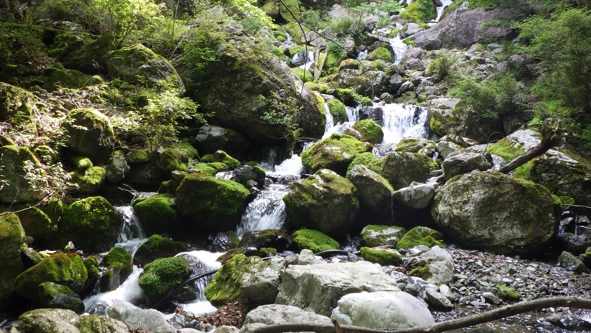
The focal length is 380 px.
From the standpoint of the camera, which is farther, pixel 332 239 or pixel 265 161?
pixel 265 161

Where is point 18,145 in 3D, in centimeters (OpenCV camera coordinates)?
(-491, -39, 742)

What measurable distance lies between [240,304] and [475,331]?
3272 millimetres

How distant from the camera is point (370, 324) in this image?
161 inches

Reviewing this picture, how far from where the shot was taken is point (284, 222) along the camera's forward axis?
9085 mm

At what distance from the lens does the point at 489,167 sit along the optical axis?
361 inches

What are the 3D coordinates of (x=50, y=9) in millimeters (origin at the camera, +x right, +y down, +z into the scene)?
(-6891, -4470, 11417)

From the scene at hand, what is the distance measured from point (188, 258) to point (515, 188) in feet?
21.7

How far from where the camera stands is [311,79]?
54.6ft

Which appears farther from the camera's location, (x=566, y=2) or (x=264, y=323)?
(x=566, y=2)

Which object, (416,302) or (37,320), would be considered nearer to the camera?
(37,320)

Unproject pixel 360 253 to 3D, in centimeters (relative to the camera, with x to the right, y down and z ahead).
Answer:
(135, 175, 782)

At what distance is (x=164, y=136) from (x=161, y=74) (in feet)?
6.55

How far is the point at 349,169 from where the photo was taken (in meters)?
9.86

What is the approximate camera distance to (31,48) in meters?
10.0

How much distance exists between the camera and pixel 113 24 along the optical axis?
11.3 metres

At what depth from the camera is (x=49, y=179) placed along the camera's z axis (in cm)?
758

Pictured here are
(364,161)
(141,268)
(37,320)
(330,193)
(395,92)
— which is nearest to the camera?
(37,320)

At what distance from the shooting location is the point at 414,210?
29.1 ft

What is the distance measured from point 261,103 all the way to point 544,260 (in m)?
8.35

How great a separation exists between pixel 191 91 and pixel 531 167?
9798mm

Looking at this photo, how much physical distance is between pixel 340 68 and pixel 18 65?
11469mm

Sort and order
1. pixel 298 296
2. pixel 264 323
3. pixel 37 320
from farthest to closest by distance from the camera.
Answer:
pixel 298 296
pixel 264 323
pixel 37 320
